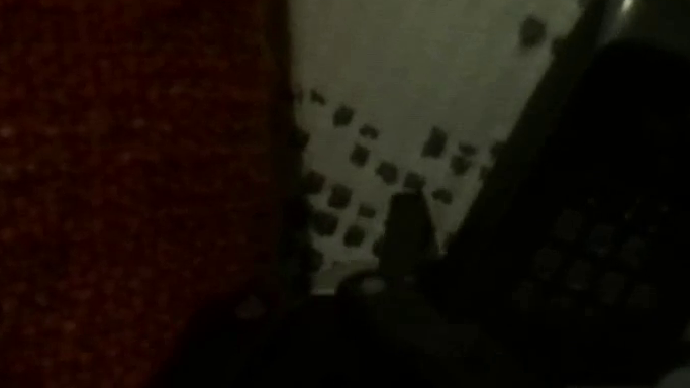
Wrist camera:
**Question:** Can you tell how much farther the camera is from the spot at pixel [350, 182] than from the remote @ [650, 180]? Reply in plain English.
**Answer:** Along the optical axis, the spot at pixel [350, 182] is offset behind the remote @ [650, 180] by 1.3 inches.

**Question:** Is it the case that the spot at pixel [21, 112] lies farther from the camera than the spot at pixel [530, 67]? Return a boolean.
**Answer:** False

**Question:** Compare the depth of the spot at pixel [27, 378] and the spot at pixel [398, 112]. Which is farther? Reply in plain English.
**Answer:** Ranking the spot at pixel [27, 378] and the spot at pixel [398, 112] by depth, the farther comes out as the spot at pixel [398, 112].

